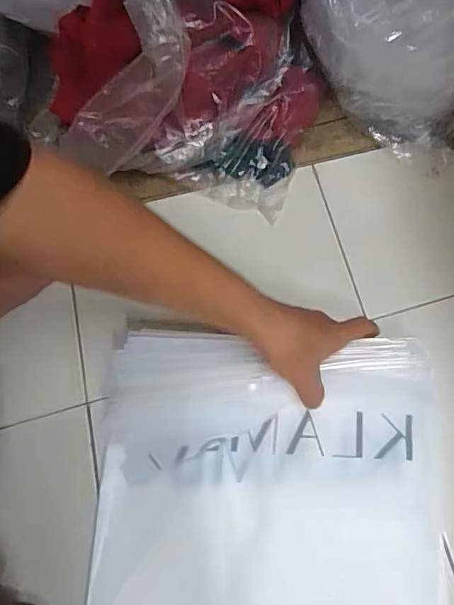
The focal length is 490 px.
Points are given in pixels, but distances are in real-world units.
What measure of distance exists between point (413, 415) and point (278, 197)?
0.951ft

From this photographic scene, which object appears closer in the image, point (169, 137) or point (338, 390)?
point (338, 390)

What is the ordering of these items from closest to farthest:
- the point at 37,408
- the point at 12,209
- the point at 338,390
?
the point at 12,209, the point at 338,390, the point at 37,408

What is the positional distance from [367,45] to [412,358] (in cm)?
32.0

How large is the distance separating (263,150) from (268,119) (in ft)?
0.122

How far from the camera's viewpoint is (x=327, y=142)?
1.936ft

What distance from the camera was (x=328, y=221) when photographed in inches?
22.41

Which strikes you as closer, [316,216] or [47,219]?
[47,219]

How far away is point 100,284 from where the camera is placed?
1.202 feet

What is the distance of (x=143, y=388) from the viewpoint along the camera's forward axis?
1.578 feet

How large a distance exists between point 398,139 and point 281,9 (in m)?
0.208

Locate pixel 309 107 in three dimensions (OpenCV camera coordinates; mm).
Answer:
(105, -248, 580)

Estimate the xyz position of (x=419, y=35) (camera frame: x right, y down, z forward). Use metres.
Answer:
(0.186, -0.260, 0.420)

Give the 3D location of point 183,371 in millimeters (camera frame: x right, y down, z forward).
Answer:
(-34, 61, 484)

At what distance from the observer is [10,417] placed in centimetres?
55.0

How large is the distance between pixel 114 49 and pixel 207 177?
172 mm

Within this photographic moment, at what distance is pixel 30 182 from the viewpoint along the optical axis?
0.979 feet

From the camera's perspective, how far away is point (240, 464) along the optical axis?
0.495 metres

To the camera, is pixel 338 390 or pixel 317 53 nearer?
pixel 338 390

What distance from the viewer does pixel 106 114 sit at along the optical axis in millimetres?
535

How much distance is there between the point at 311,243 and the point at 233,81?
201mm

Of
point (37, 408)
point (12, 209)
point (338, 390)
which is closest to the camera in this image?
point (12, 209)

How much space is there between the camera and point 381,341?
1.560 ft
